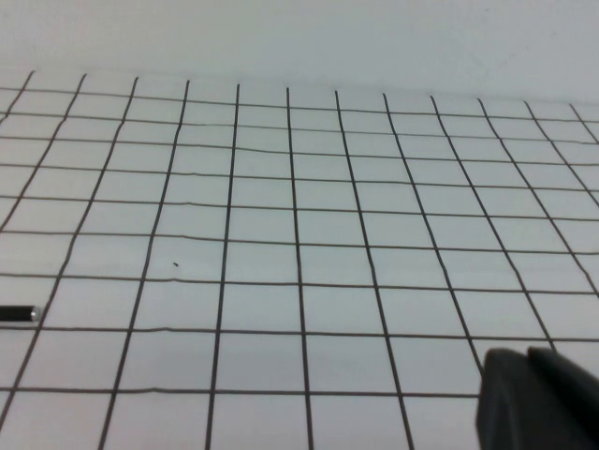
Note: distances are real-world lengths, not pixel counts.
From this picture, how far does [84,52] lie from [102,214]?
266 millimetres

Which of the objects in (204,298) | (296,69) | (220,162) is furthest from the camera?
(296,69)

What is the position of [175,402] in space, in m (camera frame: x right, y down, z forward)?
(-0.069, 0.094, 0.324)

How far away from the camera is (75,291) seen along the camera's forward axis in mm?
384

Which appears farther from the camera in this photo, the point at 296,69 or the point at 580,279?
the point at 296,69

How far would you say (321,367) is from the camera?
1.150ft

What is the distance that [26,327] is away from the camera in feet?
1.18

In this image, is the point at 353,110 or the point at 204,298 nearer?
the point at 204,298

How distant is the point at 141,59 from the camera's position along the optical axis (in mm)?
632

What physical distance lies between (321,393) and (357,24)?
0.42 meters

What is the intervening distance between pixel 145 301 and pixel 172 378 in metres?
0.07

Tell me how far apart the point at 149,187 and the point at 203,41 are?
0.719 ft

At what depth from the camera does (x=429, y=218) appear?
0.48 metres

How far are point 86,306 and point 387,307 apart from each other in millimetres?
202

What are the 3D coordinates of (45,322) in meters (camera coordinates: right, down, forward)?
(-0.160, 0.053, 0.363)

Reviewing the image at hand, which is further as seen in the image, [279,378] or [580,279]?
[580,279]

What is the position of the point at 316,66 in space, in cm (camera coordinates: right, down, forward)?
(2.1, -19.2, 63.9)

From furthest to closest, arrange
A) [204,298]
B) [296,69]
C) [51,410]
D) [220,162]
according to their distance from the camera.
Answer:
1. [296,69]
2. [220,162]
3. [204,298]
4. [51,410]

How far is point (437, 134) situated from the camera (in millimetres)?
597

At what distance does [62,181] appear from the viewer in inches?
18.97

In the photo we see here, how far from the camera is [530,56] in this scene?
25.27 inches

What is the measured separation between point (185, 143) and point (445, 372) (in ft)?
1.05

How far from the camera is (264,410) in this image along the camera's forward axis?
324 mm
